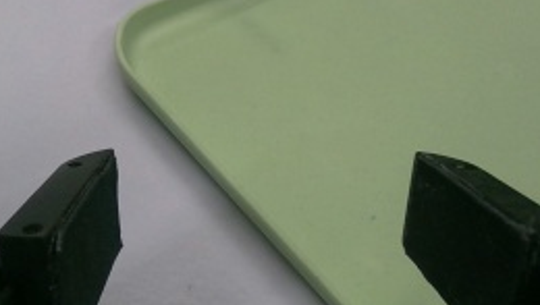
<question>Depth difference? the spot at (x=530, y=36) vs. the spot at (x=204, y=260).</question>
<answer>14.0 cm</answer>
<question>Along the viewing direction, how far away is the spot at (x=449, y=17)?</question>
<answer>29.2 cm</answer>
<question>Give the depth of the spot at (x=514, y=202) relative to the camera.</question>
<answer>8.4 cm</answer>
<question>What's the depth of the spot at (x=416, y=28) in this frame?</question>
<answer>27.6 cm</answer>
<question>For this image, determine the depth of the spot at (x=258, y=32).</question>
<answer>23.7 cm</answer>
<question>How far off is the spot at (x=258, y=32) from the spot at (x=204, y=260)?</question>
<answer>12.7 cm</answer>
